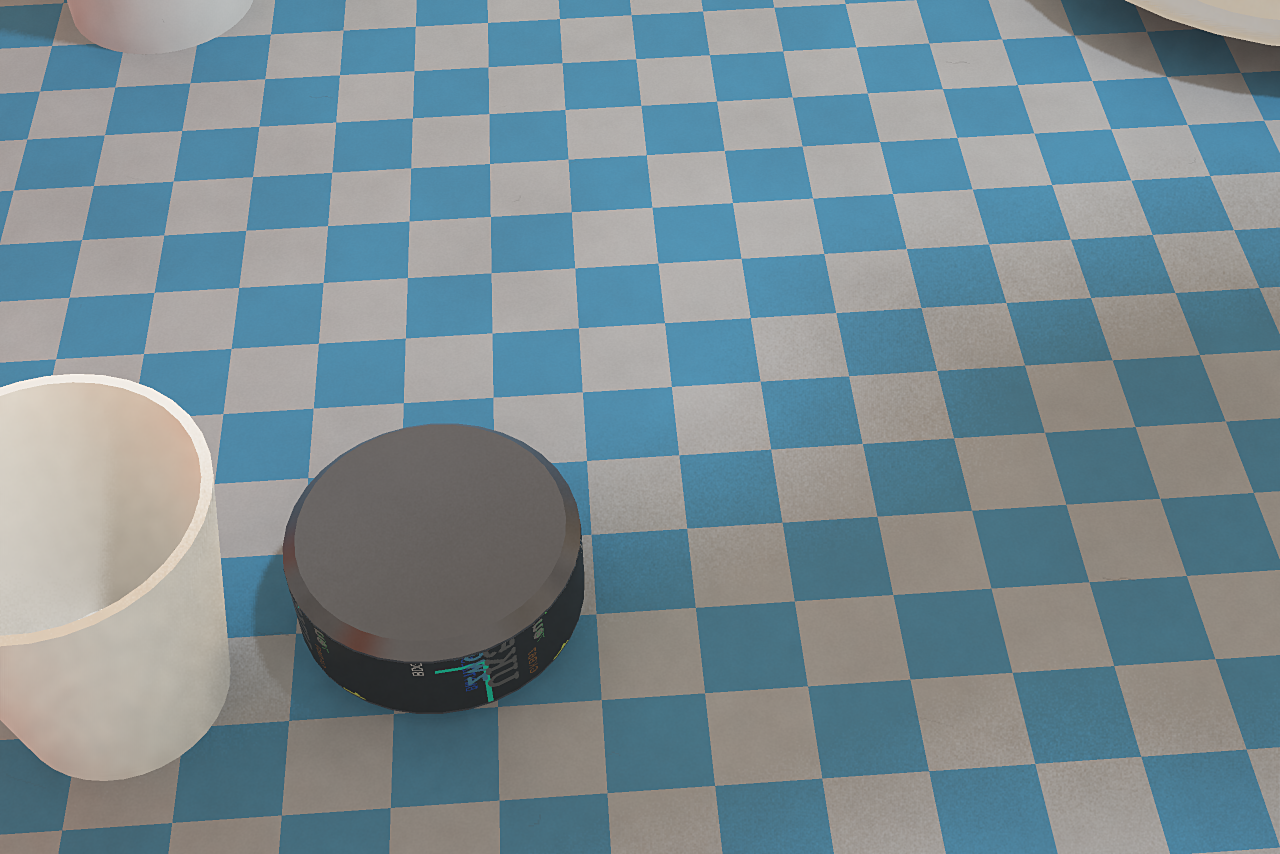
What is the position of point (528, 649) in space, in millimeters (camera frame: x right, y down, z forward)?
(-31, 62, 467)

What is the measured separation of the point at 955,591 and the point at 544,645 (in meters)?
0.125

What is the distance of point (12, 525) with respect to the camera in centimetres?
46.4

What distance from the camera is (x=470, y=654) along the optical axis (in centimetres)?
45.3

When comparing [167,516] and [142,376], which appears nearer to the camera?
[167,516]

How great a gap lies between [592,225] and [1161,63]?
24.2 cm

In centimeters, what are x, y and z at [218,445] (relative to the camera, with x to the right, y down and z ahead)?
(-13.6, 0.6, 54.4)

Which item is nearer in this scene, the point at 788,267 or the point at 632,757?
the point at 632,757

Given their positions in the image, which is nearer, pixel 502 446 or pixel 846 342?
pixel 502 446

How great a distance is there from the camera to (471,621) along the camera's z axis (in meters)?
0.455

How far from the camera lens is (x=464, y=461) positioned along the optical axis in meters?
0.492

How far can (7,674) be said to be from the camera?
1.327 ft

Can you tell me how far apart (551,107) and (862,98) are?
12.1cm

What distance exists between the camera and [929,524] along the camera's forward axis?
51.8 cm

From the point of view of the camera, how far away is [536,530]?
0.475 meters

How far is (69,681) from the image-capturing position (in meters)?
0.411

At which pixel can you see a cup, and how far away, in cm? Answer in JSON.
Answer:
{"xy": [86, 549], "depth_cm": 48.2}

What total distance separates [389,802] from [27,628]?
118 millimetres
